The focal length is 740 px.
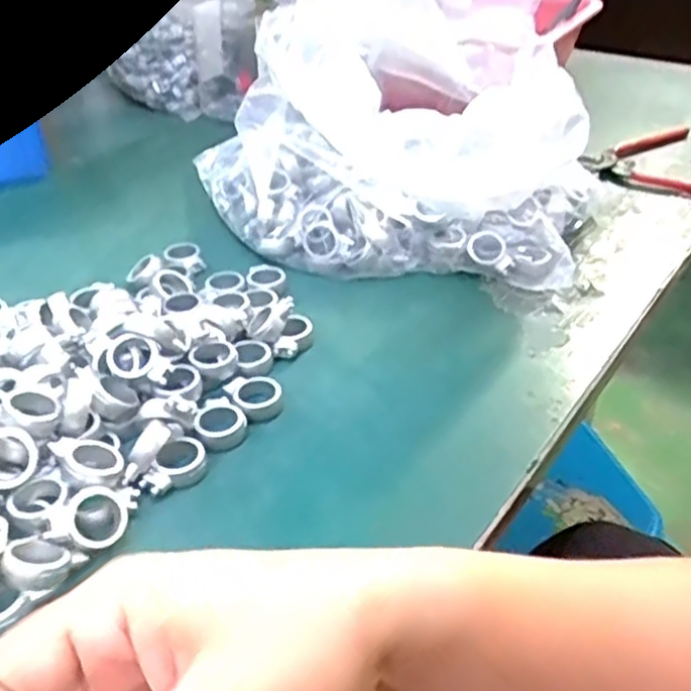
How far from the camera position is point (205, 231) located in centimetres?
55.0

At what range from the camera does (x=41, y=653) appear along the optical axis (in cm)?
18.7

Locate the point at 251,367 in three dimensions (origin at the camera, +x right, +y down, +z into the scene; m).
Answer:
(-0.051, 0.012, 0.405)

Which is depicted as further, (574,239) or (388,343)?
(574,239)

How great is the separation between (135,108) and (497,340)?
20.95 inches

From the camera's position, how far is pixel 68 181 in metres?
0.646

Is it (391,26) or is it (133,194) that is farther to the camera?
(133,194)

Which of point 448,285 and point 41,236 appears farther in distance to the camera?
point 41,236

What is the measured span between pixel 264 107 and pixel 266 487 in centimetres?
27.1

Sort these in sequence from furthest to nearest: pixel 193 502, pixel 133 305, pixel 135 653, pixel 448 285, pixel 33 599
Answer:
pixel 448 285 → pixel 133 305 → pixel 193 502 → pixel 33 599 → pixel 135 653

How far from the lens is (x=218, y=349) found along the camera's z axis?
0.403 meters

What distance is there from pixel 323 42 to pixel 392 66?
14.1 centimetres

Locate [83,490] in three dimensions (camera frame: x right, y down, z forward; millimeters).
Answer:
(-112, 62, 315)

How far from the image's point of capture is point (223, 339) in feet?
1.332

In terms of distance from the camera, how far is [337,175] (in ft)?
1.601

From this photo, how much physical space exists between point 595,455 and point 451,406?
35.5 cm

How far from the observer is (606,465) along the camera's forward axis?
687 mm

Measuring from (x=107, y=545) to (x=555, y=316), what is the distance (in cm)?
28.4

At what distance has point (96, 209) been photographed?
597mm

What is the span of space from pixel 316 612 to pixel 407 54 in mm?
481

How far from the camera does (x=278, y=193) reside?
0.513 m

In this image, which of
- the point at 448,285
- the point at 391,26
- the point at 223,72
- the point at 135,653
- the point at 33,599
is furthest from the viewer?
the point at 223,72

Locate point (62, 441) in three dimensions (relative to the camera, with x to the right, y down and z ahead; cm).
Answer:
(-12.8, 4.3, 33.3)
